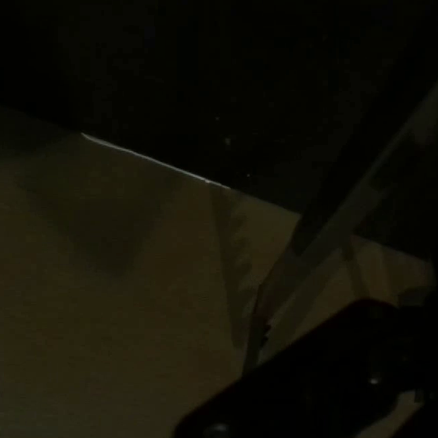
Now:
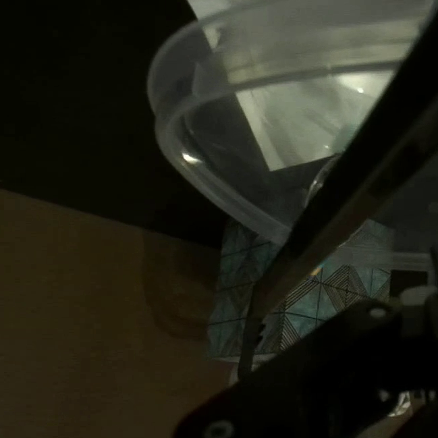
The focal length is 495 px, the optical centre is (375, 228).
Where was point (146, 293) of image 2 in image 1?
hidden
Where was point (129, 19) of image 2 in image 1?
out of view
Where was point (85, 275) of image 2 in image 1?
[342, 302]
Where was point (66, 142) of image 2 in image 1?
[360, 70]
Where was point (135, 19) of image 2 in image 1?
out of view
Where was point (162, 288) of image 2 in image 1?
hidden
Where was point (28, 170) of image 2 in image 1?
[298, 149]
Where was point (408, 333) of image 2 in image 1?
on the gripper
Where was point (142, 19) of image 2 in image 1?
out of view
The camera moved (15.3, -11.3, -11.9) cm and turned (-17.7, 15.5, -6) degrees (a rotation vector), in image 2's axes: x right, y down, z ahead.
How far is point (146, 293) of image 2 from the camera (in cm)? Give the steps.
Same point in image 1: hidden, so can't triangulate
Depth by eye ≈ 51.4 cm
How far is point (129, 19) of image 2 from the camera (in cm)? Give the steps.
Same point in image 1: out of view, so can't triangulate
Depth by eye ≈ 23.3 cm
